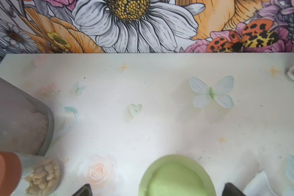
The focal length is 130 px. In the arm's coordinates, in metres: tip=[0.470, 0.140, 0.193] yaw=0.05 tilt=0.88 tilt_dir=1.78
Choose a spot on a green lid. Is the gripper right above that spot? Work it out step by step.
Green lid: at (178, 192)
Spot straight below the gripper: (167, 184)
Offset right in the picture: about 0.012 m
Offset up in the picture: about -0.008 m
Picture right, in the arm's axes = (cos(yaw), sin(yaw)) = (cos(0.05), sin(0.05)) = (0.999, 0.050)
Picture up, in the arm's axes = (-sin(yaw), cos(yaw)) = (-0.050, 0.999)
Move = offset right * picture right + offset up * picture up = 0.012 * (0.999, 0.050) + (-0.008) * (-0.050, 0.999) = (0.012, -0.007) m
New position = tip + move = (0.470, 0.140) + (0.012, -0.007) = (0.482, 0.133) m
Distance to move = sqrt(0.012^2 + (-0.007)^2) = 0.014 m
Lined up (within 0.02 m)? 0.014 < 0.02, so yes
